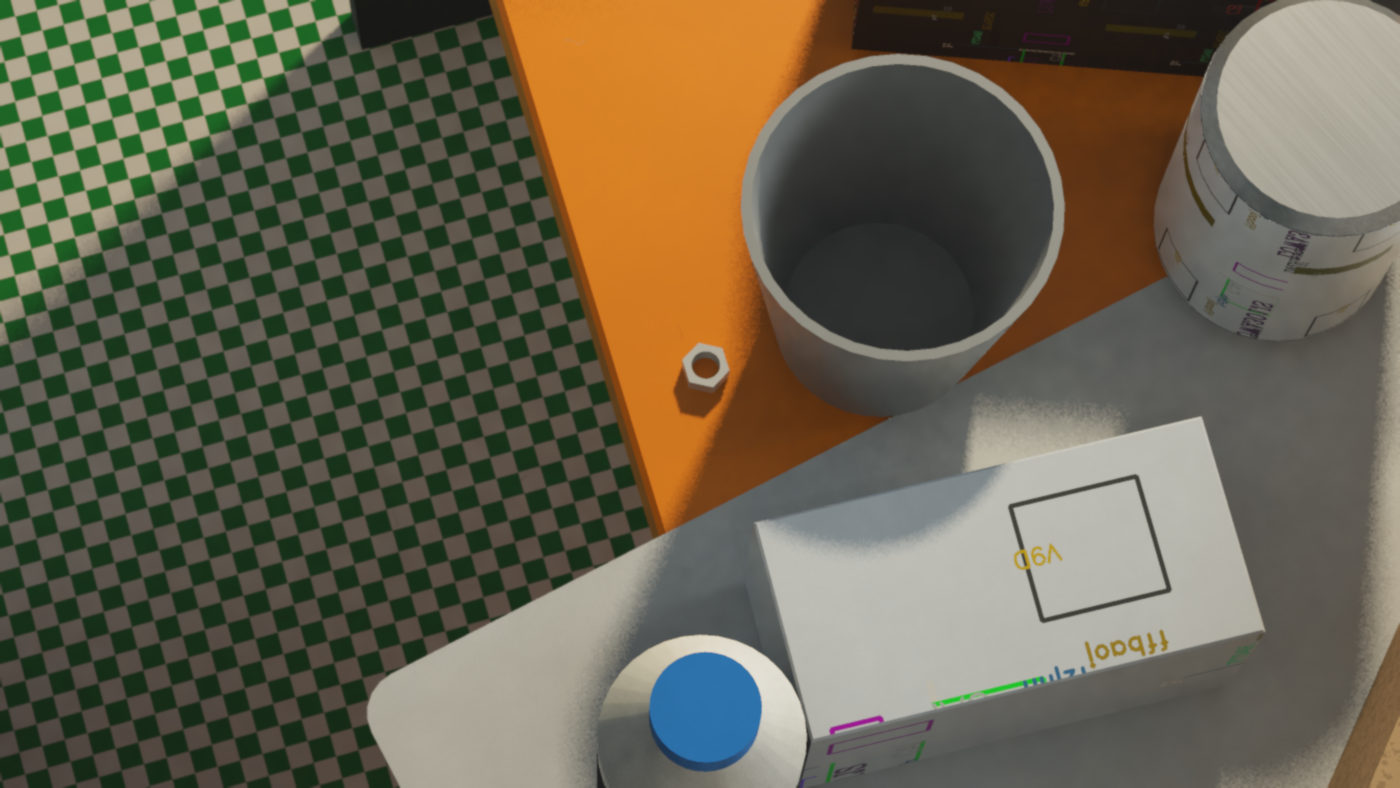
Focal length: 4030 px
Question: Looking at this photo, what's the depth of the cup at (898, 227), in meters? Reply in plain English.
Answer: It's about 1.25 m away.

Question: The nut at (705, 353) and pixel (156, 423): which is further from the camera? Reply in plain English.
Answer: Pixel (156, 423) lies farther out.

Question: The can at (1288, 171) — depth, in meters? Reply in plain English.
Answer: 1.14 m.

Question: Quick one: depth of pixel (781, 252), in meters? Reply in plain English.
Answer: Maybe 1.22 m.

